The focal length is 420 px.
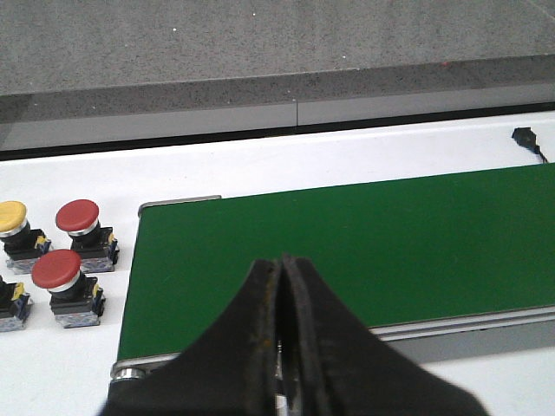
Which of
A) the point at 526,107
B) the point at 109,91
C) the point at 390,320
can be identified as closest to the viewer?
the point at 390,320

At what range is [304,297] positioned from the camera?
0.302 ft

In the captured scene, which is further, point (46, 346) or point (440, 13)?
point (440, 13)

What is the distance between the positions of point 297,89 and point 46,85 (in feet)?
1.00

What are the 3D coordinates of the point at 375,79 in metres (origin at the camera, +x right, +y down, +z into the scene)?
(0.124, -0.139, 0.540)

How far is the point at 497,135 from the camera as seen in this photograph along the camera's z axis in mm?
572

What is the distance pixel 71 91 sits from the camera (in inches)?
20.22

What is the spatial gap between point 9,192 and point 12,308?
20.7 centimetres

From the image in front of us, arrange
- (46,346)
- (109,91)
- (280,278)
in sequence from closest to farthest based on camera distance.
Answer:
(280,278) < (46,346) < (109,91)

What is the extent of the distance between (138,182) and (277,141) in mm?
189

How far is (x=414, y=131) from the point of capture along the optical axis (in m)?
0.59

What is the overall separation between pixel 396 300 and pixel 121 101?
40.1 centimetres

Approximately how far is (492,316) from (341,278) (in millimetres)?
112

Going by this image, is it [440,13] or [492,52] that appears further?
[440,13]

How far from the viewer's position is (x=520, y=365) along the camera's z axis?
0.35 m

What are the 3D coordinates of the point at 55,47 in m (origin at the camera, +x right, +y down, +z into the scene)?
(-0.309, -0.197, 0.596)

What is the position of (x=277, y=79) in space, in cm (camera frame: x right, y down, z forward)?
(-0.2, -13.5, 52.6)

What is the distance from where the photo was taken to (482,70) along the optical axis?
551 mm

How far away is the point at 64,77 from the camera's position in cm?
53.4

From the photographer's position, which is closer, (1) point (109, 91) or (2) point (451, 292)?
(2) point (451, 292)

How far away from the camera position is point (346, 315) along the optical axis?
8.4 centimetres

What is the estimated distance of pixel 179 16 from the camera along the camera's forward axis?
2.168ft

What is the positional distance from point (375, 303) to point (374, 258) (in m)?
0.04
